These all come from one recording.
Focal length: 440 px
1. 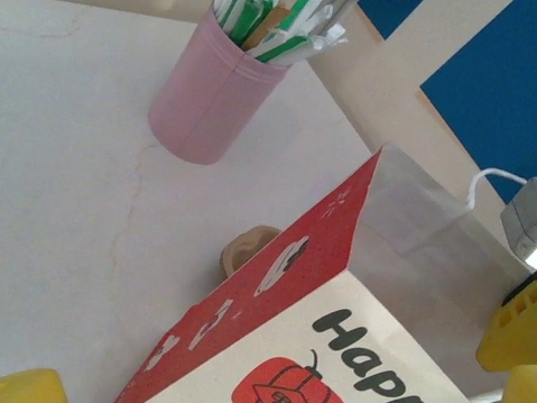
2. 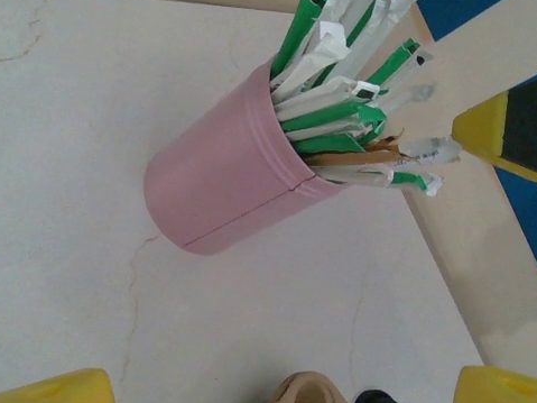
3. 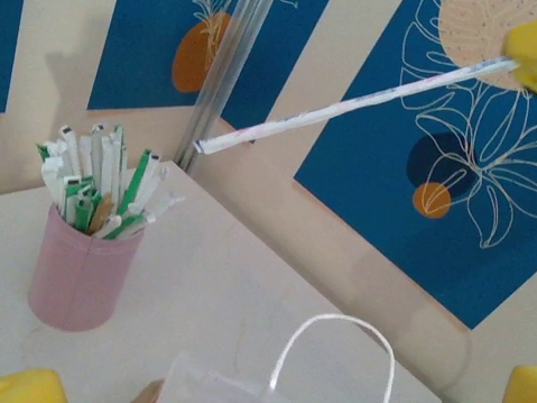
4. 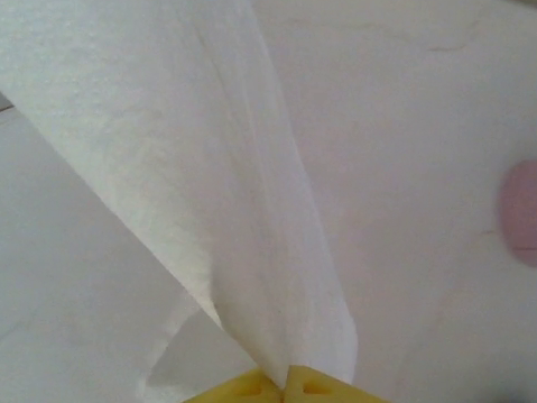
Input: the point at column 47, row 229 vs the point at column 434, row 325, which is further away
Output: the point at column 434, row 325
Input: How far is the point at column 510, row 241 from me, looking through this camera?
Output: roughly 39.8 cm
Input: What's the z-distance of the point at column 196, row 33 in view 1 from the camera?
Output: roughly 45.2 cm
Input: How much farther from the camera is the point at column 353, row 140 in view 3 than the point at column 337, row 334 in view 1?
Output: 62.4 cm
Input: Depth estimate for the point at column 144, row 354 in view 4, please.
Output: roughly 25.9 cm
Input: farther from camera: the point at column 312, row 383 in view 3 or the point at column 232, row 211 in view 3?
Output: the point at column 232, row 211 in view 3
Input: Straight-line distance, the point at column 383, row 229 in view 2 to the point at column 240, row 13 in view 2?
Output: roughly 34.0 cm
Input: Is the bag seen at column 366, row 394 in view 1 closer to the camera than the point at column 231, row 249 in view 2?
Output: yes
